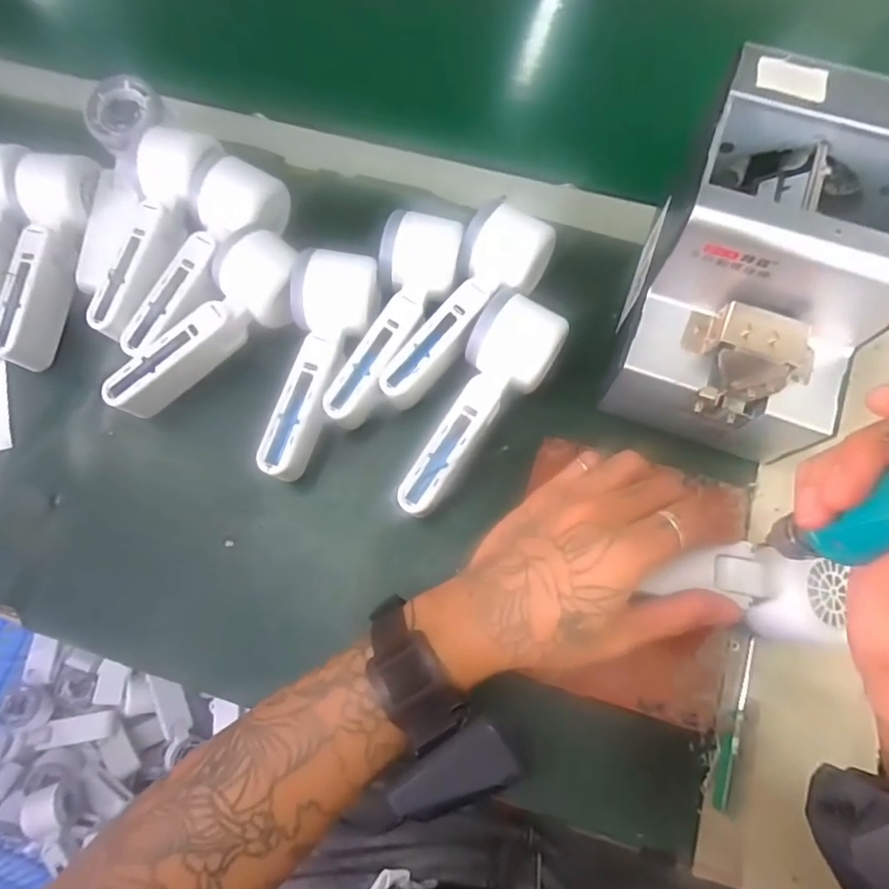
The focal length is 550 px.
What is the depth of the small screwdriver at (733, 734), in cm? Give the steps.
Edges: (745, 636), (717, 810)
Actual span across the line of sight ≈ 10.9 cm
Apparent span = sqrt((745 - 717)^2 + (810 - 636)^2) = 176 px
Depth = focal length * actual span / apparent span = 550 * 10.9 / 176 = 34.1 cm
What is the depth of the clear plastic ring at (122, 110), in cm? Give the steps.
Edges: (93, 137), (148, 84)
Actual span across the line of sight ≈ 6.0 cm
Apparent span = sqrt((148 - 93)^2 + (137 - 84)^2) = 76 px
Depth = focal length * actual span / apparent span = 550 * 6.0 / 76 = 43.4 cm
